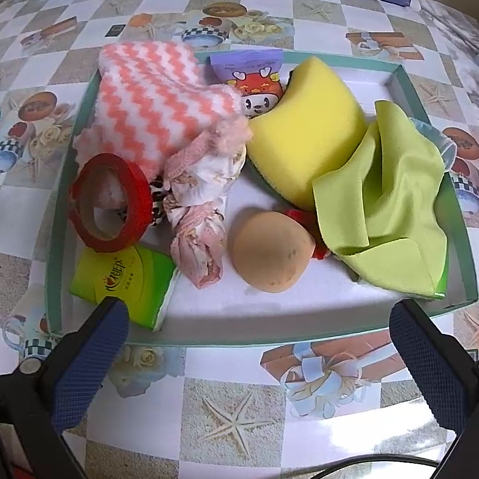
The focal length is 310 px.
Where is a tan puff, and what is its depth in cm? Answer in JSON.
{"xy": [268, 250], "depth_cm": 18.7}
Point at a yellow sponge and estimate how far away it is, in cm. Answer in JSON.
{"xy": [312, 123], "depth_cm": 19.4}
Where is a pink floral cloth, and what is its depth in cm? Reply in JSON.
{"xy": [205, 195], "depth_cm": 17.0}
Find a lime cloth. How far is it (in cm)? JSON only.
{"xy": [388, 199], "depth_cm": 17.9}
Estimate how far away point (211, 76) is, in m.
0.27
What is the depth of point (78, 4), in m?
0.34
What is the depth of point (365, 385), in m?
0.18
